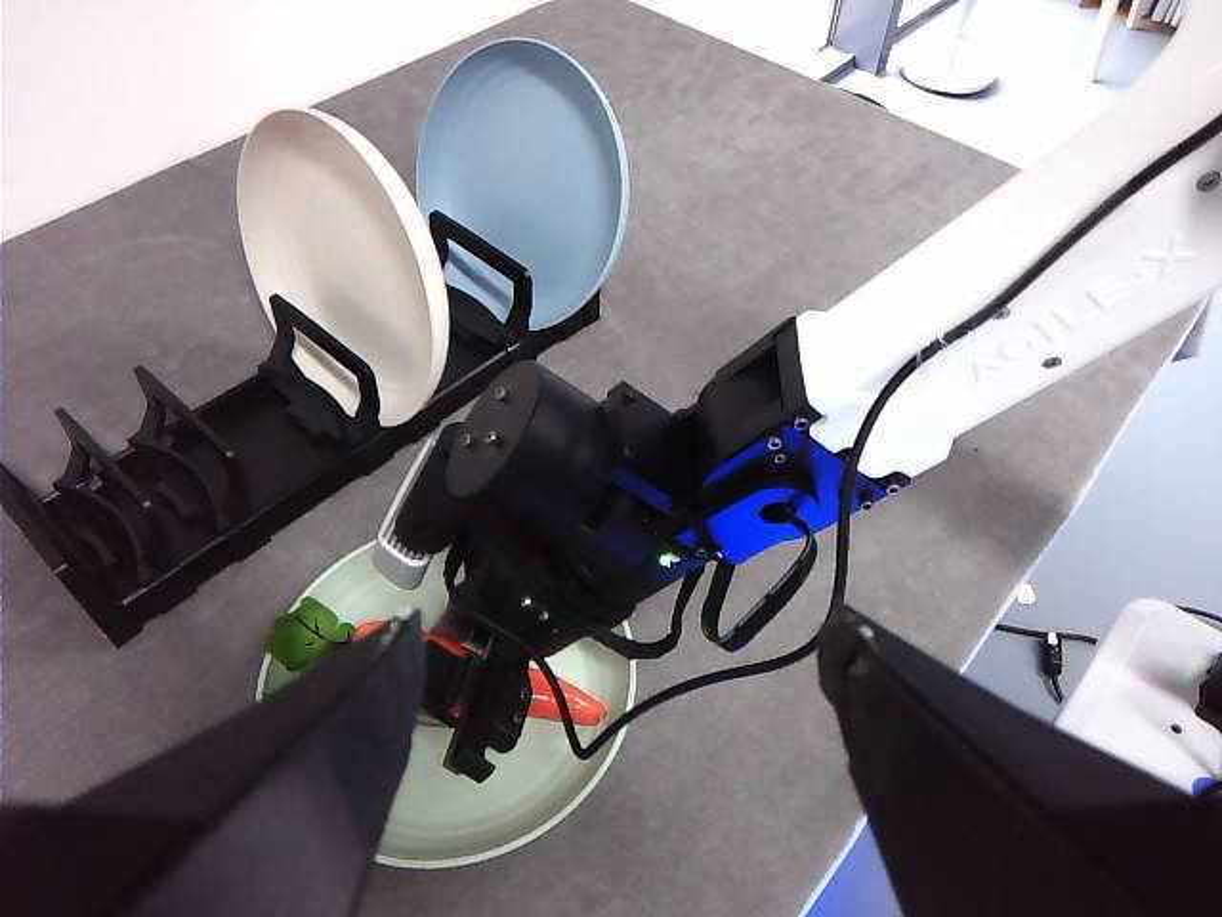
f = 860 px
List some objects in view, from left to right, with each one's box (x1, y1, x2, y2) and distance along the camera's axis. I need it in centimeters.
black dish rack: [0, 212, 600, 646], 51.8 cm
white plate: [237, 109, 449, 426], 56.2 cm
light green plate: [256, 543, 636, 869], 44.5 cm
blue plate: [416, 38, 630, 329], 64.1 cm
red toy carrot: [424, 630, 607, 726], 47.2 cm

